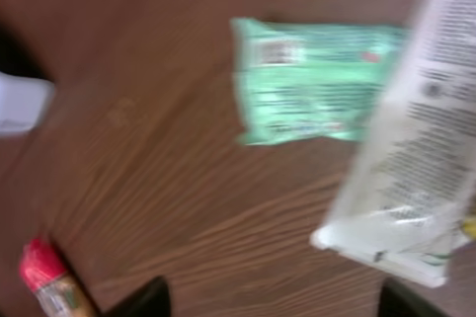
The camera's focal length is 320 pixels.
Before grasping the pale green packet, does the gripper need to go left?
No
Quick check: fingertips to the pale green packet, along the approach axis, how far? In inches, please.
The pale green packet is 5.8 inches ahead.
In the wrist cam view, is the pale green packet up or down from where the gripper points, and by how much? In inches, please.
Go 1.9 inches up.
